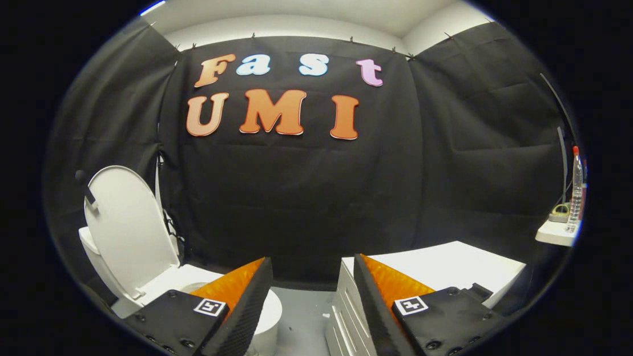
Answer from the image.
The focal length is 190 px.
Question: Checking: how far is point [185, 248] from my camera right now in cm?
Answer: 121.9 cm

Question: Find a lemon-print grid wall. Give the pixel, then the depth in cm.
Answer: no lemon-print grid wall in view

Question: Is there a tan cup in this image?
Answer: no

Question: Locate the black cloth wall with one point.
Answer: [298, 200]

